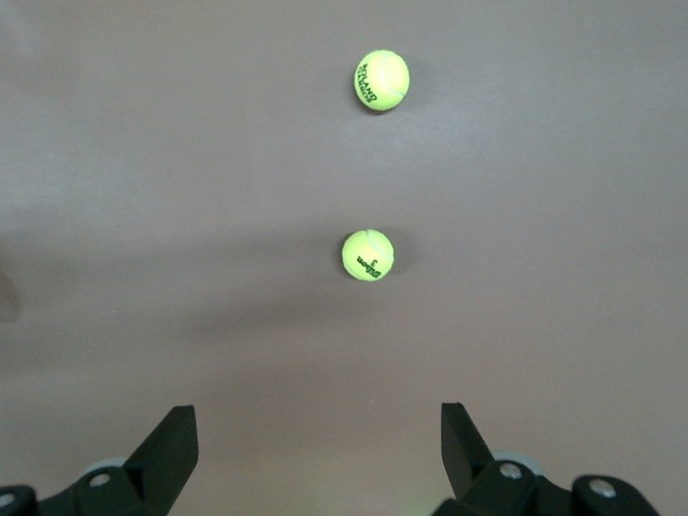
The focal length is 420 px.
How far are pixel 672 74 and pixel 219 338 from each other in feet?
2.323

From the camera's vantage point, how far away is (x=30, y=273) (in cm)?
61.2

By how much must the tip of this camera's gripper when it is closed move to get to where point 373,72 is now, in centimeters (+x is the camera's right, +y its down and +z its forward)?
(4.2, -28.0, 32.3)

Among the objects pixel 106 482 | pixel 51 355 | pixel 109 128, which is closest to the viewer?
pixel 106 482

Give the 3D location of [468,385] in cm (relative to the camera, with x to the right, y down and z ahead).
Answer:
(18.2, 18.8, 62.0)

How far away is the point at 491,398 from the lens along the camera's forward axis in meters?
0.623

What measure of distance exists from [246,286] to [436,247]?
0.911ft

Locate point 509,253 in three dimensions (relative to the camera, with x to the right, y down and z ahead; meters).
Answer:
(0.227, -0.009, 0.581)

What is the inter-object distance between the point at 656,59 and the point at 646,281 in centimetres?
29.2

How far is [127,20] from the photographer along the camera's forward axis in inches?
21.29

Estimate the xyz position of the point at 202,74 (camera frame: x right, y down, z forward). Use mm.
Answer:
(-192, -246, 550)

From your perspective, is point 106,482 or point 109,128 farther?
point 109,128

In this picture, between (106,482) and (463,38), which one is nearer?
(106,482)

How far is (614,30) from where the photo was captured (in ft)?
1.710

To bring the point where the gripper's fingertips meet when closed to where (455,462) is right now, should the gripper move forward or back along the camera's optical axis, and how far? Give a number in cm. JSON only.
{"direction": "back", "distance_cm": 3.2}

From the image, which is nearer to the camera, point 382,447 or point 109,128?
point 109,128

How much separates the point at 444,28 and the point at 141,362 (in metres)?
0.640

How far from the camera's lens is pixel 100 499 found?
0.318 ft

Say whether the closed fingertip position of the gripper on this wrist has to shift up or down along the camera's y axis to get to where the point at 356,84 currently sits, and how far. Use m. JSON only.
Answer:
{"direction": "up", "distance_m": 0.275}

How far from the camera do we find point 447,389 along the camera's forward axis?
62.3 cm

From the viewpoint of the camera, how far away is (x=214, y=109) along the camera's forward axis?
55.8cm

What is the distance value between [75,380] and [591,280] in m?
0.786

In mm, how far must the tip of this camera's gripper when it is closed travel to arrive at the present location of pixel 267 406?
515

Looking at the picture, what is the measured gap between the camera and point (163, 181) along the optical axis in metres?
0.579

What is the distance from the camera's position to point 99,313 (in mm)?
620

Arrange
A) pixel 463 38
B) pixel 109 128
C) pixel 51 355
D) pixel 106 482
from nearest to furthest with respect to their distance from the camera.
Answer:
1. pixel 106 482
2. pixel 463 38
3. pixel 109 128
4. pixel 51 355

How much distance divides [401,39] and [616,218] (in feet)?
1.240
